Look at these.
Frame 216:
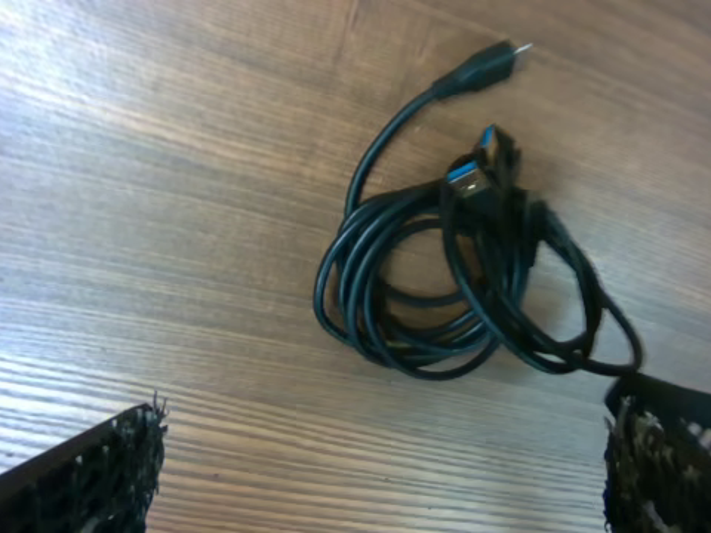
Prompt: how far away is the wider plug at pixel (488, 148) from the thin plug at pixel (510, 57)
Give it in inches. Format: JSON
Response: {"result_in": 1.9}

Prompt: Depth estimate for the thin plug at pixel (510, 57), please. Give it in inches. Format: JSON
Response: {"result_in": 9.2}

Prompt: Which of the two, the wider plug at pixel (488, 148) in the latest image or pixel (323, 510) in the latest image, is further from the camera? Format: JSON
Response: {"result": "pixel (323, 510) in the latest image"}

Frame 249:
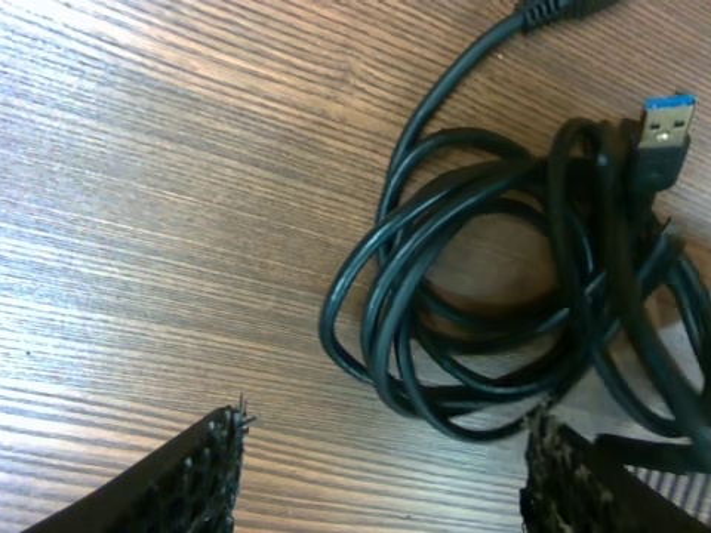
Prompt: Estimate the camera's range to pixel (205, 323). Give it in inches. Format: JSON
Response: {"result_in": 7.3}

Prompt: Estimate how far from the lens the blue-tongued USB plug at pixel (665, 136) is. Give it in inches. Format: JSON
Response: {"result_in": 5.3}

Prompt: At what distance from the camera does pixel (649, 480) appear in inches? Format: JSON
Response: {"result_in": 10.0}

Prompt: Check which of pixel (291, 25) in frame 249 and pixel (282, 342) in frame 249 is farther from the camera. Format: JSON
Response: {"result": "pixel (282, 342) in frame 249"}

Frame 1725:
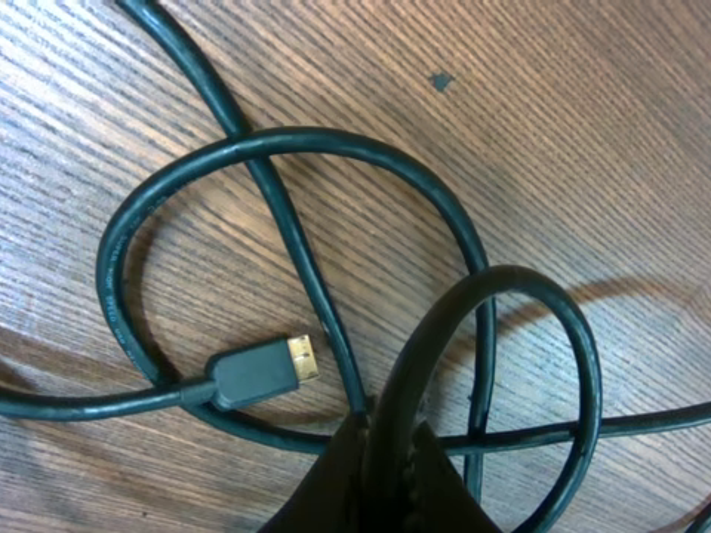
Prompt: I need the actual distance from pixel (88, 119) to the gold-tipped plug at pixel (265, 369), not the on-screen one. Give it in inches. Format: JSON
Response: {"result_in": 2.8}

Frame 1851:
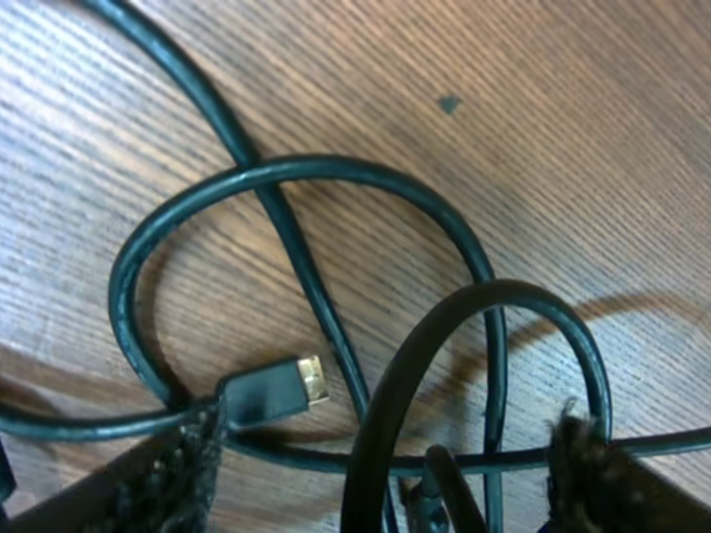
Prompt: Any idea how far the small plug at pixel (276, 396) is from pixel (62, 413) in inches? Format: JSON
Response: {"result_in": 2.1}

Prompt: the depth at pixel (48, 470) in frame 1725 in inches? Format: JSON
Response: {"result_in": 5.2}

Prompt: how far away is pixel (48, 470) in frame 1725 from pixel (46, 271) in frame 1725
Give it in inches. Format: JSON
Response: {"result_in": 2.2}

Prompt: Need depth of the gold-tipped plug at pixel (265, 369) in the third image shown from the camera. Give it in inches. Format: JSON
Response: {"result_in": 5.0}

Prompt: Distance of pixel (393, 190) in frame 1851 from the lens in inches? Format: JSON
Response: {"result_in": 4.8}

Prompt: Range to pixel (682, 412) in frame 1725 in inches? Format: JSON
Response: {"result_in": 6.7}

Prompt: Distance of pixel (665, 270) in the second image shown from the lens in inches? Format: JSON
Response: {"result_in": 6.5}

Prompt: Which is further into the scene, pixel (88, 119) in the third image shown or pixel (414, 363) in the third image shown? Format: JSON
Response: {"result": "pixel (88, 119) in the third image shown"}

